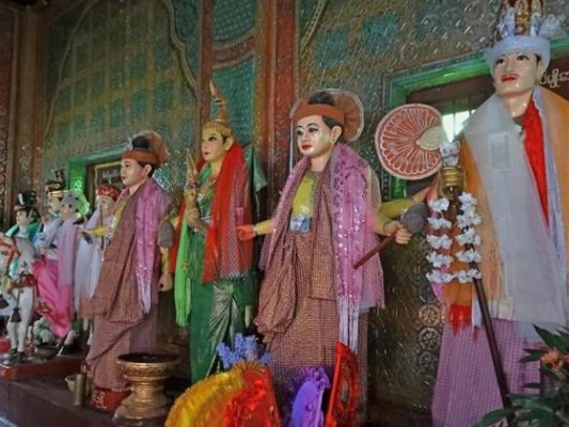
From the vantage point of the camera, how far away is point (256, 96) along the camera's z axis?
340 cm

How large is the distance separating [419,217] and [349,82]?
121 cm

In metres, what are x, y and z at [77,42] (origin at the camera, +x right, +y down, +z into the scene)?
(-2.01, -1.66, 5.30)

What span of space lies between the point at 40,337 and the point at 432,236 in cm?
346

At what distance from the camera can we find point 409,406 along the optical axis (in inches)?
101

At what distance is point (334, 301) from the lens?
92.1 inches

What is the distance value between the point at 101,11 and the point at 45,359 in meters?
3.09

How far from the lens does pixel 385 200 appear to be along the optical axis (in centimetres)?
275

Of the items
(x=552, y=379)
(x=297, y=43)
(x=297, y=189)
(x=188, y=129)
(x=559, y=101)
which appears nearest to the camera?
(x=552, y=379)

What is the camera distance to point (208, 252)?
270 centimetres

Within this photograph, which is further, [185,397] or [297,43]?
[297,43]

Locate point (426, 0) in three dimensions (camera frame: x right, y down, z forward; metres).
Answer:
(0.69, -1.03, 2.66)

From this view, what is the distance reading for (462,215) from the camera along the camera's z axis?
6.31 feet

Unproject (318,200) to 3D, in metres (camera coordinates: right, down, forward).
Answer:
(0.15, -0.06, 2.39)

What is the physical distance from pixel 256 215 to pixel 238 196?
0.25 m

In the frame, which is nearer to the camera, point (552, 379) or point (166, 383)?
point (552, 379)

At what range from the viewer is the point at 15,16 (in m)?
5.83

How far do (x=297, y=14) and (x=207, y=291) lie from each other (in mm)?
1708

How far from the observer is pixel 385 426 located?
2349 mm

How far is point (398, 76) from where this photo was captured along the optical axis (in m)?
2.74

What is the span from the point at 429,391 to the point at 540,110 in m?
1.33

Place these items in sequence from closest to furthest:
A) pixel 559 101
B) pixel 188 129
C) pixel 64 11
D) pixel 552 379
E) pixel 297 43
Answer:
1. pixel 552 379
2. pixel 559 101
3. pixel 297 43
4. pixel 188 129
5. pixel 64 11
